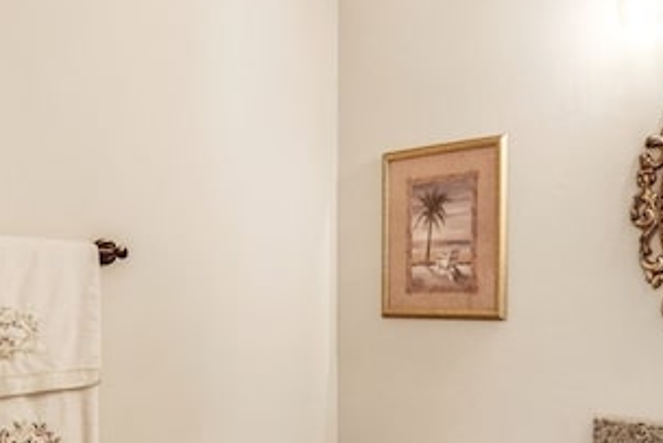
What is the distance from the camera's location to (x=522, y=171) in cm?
180

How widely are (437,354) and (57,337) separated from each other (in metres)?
1.07

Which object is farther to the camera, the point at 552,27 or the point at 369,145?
the point at 369,145

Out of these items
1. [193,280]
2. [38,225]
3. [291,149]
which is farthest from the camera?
[291,149]

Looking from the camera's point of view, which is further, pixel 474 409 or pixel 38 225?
pixel 474 409

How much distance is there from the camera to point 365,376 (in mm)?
2067

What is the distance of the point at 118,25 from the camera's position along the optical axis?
166 cm

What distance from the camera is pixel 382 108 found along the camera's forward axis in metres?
2.14

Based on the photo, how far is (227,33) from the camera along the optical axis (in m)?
1.91

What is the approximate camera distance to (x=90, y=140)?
1570 millimetres

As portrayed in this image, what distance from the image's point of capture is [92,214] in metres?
1.55

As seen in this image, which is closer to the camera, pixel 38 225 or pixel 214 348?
pixel 38 225

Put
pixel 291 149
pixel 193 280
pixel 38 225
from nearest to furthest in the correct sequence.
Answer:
pixel 38 225 < pixel 193 280 < pixel 291 149

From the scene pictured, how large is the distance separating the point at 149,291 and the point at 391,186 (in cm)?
85

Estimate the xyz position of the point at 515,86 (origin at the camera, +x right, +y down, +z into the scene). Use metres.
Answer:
(0.53, -0.38, 1.85)

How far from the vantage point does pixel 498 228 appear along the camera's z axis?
5.95 feet

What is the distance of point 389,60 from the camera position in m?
2.14

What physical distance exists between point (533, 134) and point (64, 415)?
1387 millimetres

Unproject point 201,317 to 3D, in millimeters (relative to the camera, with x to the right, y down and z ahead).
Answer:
(-350, 270, 1737)

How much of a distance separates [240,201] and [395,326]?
0.62m

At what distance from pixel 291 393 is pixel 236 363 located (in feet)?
0.84

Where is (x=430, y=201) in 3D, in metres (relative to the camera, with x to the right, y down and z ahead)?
(0.31, -0.05, 1.98)

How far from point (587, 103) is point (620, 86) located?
0.29 feet
